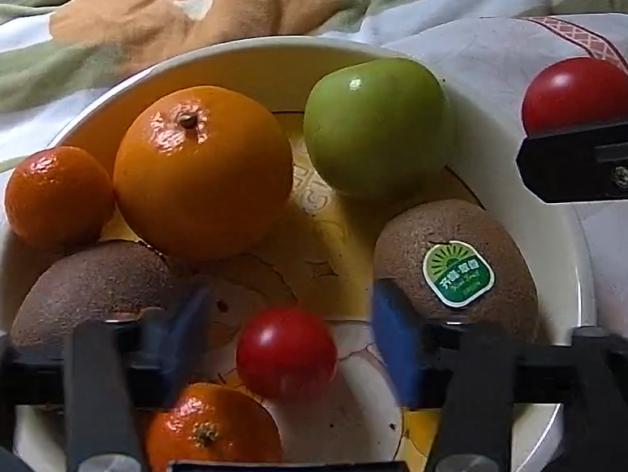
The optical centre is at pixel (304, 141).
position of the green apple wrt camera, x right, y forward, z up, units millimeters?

[31, 202, 11]

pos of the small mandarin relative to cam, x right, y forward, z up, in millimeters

[-74, 186, -12]

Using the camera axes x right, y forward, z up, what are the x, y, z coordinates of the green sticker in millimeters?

[48, 171, -33]

